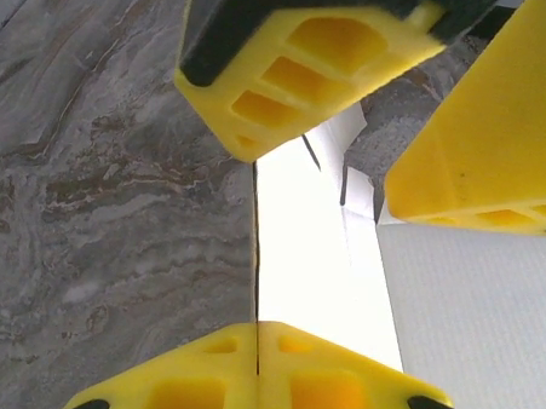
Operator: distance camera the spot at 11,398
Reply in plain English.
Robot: The spot at 11,398 appears at a camera distance of 363 mm.
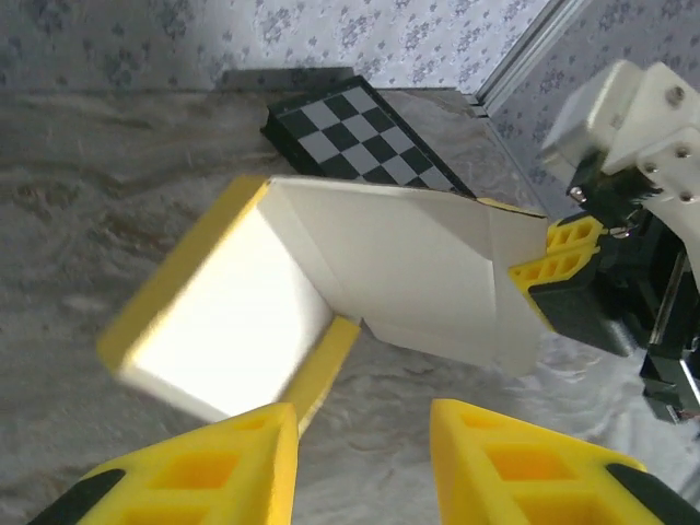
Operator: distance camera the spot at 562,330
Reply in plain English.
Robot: The spot at 562,330 appears at a camera distance of 221 mm.
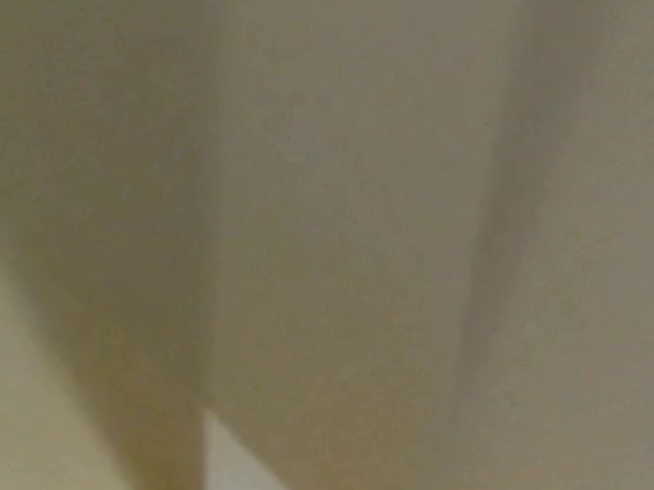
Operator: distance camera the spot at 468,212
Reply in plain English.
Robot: The spot at 468,212 appears at a camera distance of 96 mm.
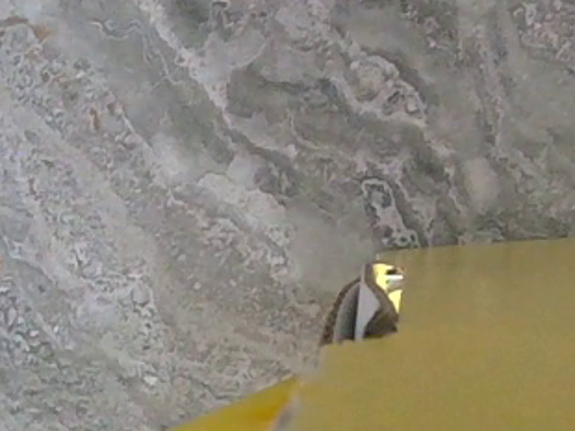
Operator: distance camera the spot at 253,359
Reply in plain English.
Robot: The spot at 253,359 appears at a camera distance of 150 mm.
